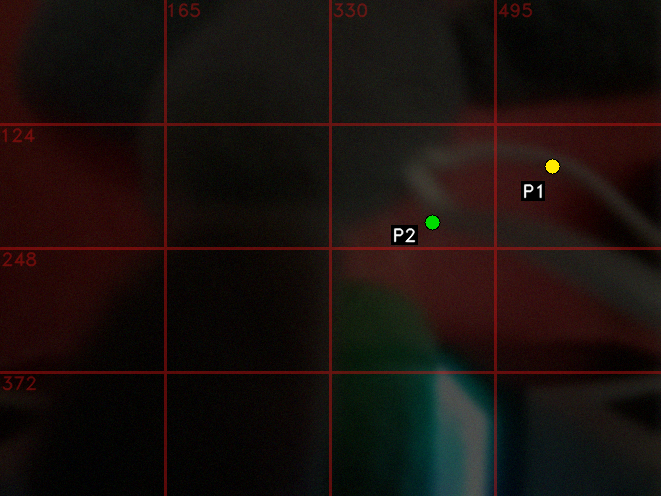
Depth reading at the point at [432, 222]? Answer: Approximately 2.7in.
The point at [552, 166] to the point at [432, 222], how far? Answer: Approximately 1.2in.
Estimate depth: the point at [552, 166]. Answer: Approximately 2.8in.
